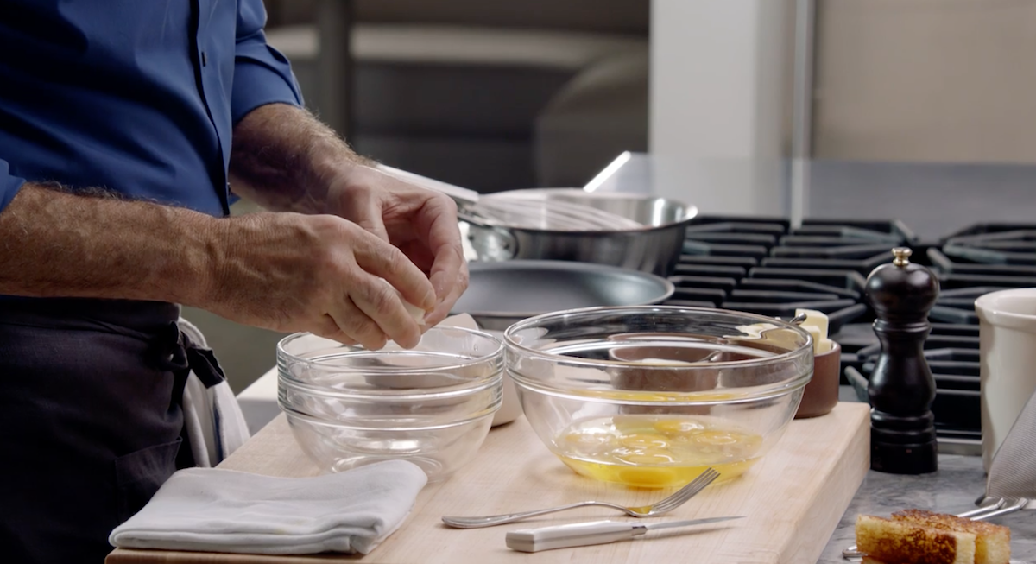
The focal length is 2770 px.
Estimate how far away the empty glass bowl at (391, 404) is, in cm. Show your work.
Edges: (278, 403), (501, 403)
Real size ~ 16.7 cm
Apparent size = 501 - 278 = 223 px
Distance from the camera = focal length * real size / apparent size = 2770 * 16.7 / 223 = 207.4 cm
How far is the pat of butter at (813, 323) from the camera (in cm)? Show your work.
Edges: (795, 316), (827, 316)
Real size ~ 2.6 cm
Apparent size = 827 - 795 = 32 px
Distance from the camera = focal length * real size / apparent size = 2770 * 2.6 / 32 = 225.1 cm
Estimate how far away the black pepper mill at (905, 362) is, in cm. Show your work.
Edges: (901, 247), (901, 473)
Real size ~ 18.1 cm
Apparent size = 473 - 247 = 226 px
Distance from the camera = focal length * real size / apparent size = 2770 * 18.1 / 226 = 221.8 cm
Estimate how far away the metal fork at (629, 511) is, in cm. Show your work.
Edges: (446, 526), (718, 476)
Real size ~ 20.0 cm
Apparent size = sqrt((718 - 446)**2 + (526 - 476)**2) = 277 px
Distance from the camera = focal length * real size / apparent size = 2770 * 20.0 / 277 = 200.0 cm
